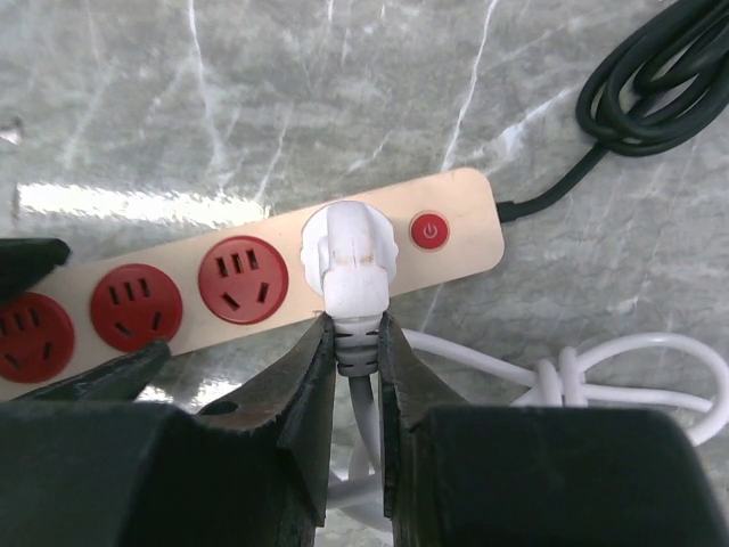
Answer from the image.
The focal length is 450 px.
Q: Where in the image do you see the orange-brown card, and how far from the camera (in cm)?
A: There isn't an orange-brown card in this view.
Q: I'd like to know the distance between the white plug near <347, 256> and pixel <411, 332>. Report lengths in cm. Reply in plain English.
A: The actual distance between the white plug near <347, 256> and pixel <411, 332> is close to 9.8 cm.
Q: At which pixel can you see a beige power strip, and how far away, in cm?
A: <286, 275>, 18.6 cm
